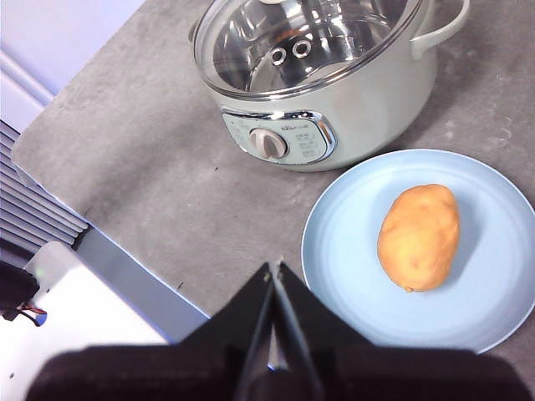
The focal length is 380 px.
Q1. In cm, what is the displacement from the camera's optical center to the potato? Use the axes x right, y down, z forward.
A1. (11.3, 2.9, 29.7)

